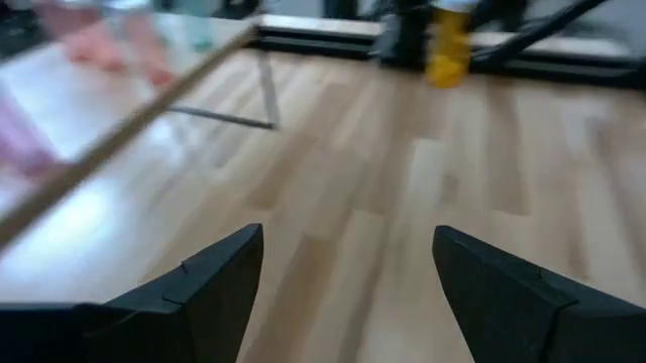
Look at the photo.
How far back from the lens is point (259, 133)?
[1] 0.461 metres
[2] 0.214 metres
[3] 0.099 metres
1
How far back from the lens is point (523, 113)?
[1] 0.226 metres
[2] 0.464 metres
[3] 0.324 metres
2
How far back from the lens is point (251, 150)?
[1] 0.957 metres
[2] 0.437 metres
2
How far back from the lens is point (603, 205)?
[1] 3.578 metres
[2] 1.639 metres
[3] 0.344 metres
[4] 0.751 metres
3
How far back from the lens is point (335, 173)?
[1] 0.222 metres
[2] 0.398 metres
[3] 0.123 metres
2
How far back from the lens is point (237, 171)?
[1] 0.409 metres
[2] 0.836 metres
1
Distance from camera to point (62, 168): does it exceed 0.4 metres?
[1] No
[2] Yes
1
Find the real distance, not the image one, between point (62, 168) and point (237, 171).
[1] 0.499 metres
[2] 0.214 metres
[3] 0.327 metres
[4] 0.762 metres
2
